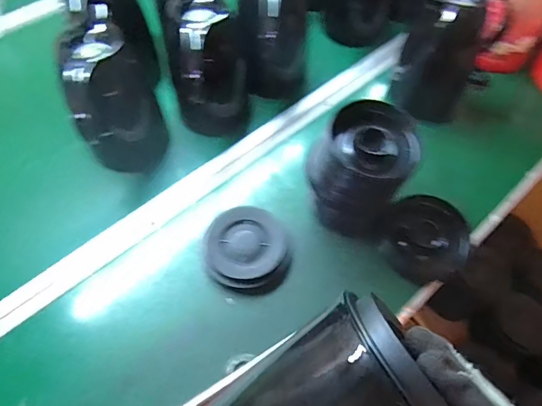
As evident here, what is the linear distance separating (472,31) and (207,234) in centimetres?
49.6

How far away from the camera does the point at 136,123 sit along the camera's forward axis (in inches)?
24.95

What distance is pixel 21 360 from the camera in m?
0.525

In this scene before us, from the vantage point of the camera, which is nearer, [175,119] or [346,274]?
[346,274]

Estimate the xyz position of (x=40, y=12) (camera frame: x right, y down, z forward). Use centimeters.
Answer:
(-44.9, -37.3, 82.3)

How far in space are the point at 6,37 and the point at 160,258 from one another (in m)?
0.562

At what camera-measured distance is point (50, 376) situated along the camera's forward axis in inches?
20.29

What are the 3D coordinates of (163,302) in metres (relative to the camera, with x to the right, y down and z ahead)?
(-0.141, 0.131, 0.546)

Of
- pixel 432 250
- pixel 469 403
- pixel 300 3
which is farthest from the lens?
pixel 300 3

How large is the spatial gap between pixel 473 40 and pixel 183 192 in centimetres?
50.1

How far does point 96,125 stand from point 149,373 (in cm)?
34.0

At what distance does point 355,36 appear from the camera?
0.809 m

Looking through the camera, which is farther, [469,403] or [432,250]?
[432,250]

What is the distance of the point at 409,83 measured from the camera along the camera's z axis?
2.245 ft

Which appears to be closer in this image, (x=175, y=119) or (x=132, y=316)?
(x=132, y=316)

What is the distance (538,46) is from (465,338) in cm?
61.6

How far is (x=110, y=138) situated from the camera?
607 mm

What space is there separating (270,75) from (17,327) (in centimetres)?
52.8

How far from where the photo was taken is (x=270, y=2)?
588 millimetres

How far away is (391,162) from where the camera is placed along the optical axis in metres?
0.513

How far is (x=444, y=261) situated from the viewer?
56.8cm

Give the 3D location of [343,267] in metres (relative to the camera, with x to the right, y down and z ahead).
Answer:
(0.109, 0.096, 0.607)

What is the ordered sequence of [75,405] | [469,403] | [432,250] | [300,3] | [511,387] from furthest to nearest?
1. [511,387]
2. [300,3]
3. [432,250]
4. [75,405]
5. [469,403]
